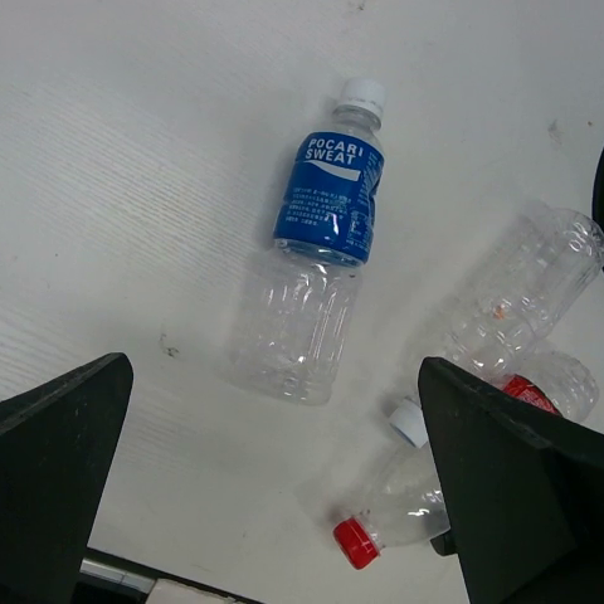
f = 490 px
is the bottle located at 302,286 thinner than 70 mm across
yes
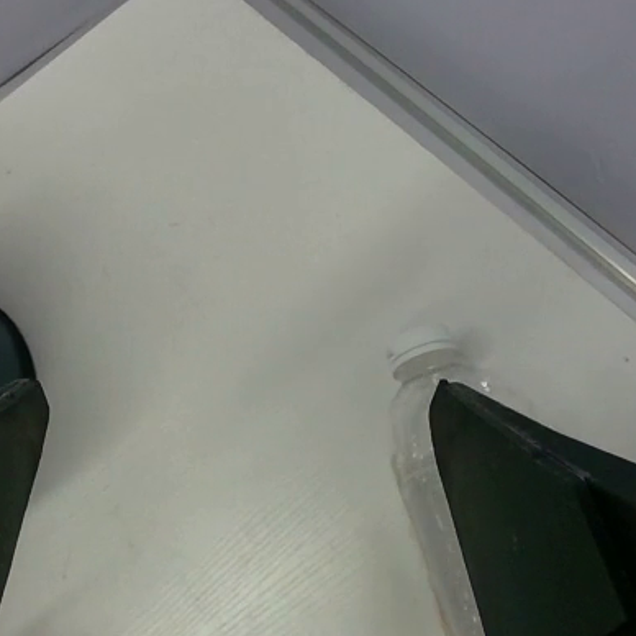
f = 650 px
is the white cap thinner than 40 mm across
yes
